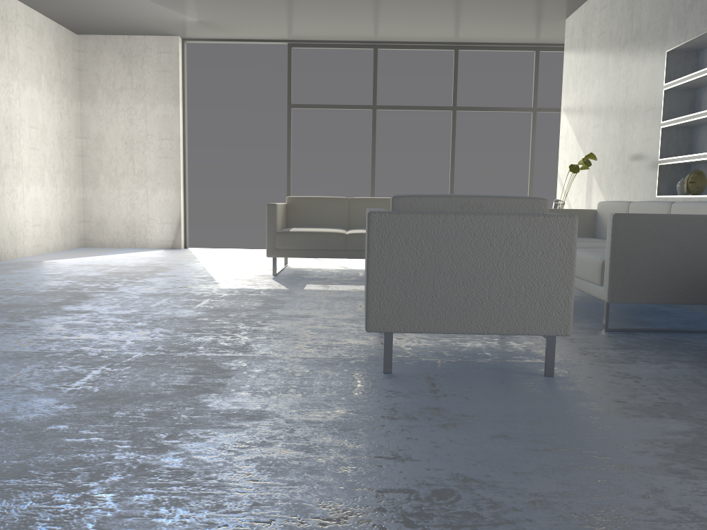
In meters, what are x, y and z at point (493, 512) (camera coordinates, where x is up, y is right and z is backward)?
(-0.51, 0.29, -1.26)

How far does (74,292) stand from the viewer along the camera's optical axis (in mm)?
4002

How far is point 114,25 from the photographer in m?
6.77

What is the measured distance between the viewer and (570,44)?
6083 mm

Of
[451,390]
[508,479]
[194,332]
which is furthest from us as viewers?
[194,332]

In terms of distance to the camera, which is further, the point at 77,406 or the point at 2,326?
the point at 2,326

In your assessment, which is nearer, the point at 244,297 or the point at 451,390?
the point at 451,390

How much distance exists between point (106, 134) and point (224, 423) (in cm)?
644

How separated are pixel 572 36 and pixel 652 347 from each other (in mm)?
4310

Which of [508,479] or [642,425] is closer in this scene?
[508,479]

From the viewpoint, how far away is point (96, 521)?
1.20 m

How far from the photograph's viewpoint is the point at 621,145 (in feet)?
15.9

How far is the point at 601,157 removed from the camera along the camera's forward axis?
5.24m

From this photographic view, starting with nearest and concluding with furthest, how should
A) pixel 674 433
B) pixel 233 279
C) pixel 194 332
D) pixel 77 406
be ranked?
pixel 674 433 < pixel 77 406 < pixel 194 332 < pixel 233 279

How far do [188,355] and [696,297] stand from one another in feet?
7.87

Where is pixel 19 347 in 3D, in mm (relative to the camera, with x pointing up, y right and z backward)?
(-342, -1384, -2539)

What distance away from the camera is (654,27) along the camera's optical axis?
4.32m

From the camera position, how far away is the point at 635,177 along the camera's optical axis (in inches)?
180

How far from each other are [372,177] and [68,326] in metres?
4.97

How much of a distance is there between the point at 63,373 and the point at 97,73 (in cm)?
601

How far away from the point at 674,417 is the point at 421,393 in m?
0.76

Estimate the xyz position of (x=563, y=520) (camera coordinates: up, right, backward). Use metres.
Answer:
(-0.51, 0.42, -1.23)

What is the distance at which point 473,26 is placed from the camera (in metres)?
6.55
